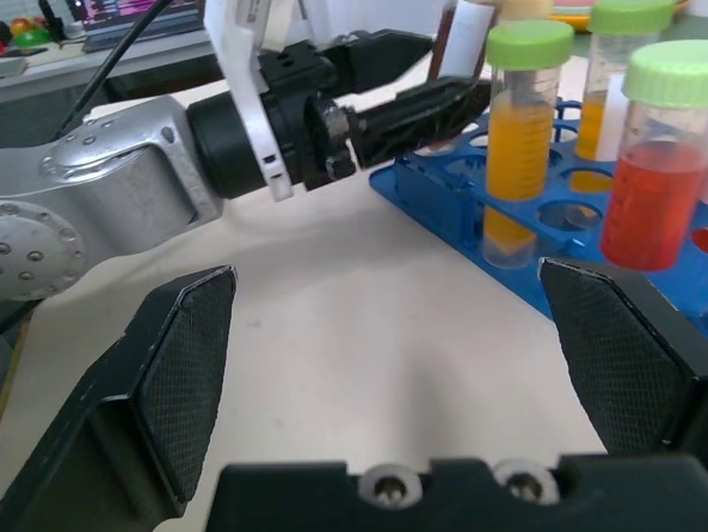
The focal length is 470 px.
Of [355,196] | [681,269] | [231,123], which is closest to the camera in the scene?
[681,269]

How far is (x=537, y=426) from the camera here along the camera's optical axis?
0.171 meters

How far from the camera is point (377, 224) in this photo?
0.300 meters

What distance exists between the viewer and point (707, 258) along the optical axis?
0.177 m

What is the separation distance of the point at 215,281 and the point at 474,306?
6.36 inches

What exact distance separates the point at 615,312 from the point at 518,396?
11.8cm

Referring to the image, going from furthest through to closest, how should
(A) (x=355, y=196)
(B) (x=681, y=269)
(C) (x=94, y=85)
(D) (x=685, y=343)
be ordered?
1. (A) (x=355, y=196)
2. (C) (x=94, y=85)
3. (B) (x=681, y=269)
4. (D) (x=685, y=343)

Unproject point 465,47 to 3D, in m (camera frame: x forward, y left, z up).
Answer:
(0.231, -0.054, 0.107)

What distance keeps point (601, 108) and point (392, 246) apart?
0.421 ft

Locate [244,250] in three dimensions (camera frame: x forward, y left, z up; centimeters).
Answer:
(29.4, 6.8, 1.0)

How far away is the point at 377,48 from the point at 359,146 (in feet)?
0.250

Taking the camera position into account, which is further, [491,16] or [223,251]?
[223,251]

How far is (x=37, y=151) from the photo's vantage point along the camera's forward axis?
20.8cm

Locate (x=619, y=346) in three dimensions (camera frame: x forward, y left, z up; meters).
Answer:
(0.074, -0.042, -0.013)

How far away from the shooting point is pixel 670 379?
2.49 inches

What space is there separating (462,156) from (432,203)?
0.103ft

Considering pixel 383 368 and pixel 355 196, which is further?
pixel 355 196

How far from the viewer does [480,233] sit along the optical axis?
26.1cm

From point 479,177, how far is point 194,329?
0.198 meters

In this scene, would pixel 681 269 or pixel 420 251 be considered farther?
pixel 420 251

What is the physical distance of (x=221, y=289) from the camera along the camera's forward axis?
0.095 m

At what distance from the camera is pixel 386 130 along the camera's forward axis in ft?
0.699

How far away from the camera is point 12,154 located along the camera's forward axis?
0.680 feet
